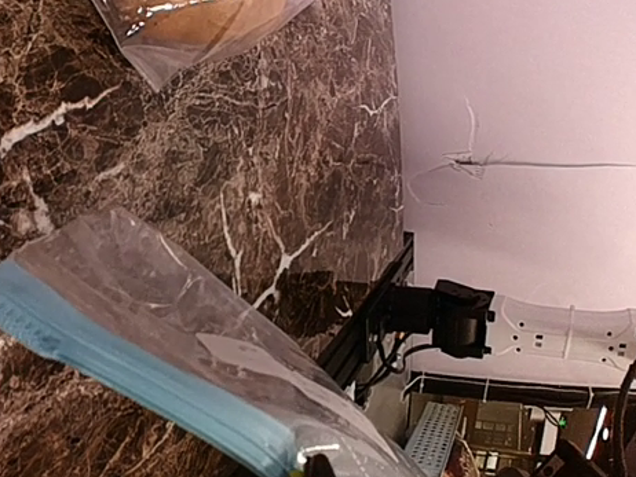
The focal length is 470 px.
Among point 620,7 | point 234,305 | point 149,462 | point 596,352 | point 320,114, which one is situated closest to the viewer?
point 149,462

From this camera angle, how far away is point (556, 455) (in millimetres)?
220

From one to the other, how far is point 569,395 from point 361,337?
0.498m

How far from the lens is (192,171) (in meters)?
0.242

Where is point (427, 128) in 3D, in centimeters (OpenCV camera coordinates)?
(18.4, -18.1, 75.9)

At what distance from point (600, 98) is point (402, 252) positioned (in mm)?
410

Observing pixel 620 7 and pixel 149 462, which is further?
pixel 620 7

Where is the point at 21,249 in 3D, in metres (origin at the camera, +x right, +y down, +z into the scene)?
(-0.107, 0.005, 0.148)

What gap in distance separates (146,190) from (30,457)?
13.1 cm

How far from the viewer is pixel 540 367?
784mm

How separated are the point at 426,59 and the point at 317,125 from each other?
0.420m

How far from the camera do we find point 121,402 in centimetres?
20.0

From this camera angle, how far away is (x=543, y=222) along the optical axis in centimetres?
72.7

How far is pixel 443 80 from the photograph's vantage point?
724 mm

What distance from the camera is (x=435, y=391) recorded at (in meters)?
0.867

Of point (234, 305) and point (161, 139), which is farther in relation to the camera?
point (234, 305)

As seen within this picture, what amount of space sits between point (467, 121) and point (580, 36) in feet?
0.786

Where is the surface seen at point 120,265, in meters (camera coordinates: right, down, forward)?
(-0.086, 0.012, 0.193)

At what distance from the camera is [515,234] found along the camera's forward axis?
0.752 m

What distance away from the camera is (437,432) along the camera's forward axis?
2.771 feet

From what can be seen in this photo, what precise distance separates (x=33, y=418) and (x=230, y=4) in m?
0.181

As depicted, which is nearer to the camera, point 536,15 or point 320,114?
point 320,114

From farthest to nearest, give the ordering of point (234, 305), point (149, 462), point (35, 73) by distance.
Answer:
1. point (234, 305)
2. point (149, 462)
3. point (35, 73)
